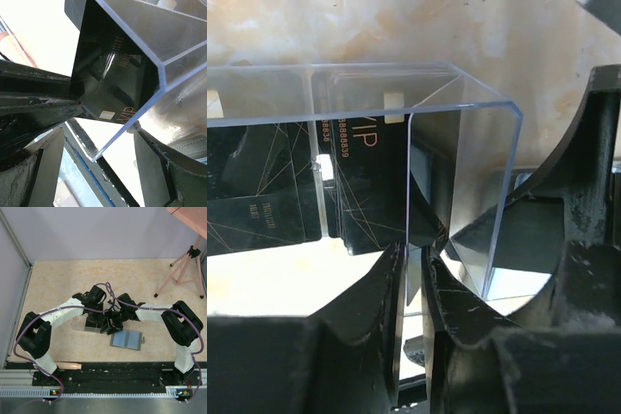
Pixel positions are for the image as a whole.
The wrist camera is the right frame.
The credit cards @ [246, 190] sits 0.07 m from the gripper's fingertips.
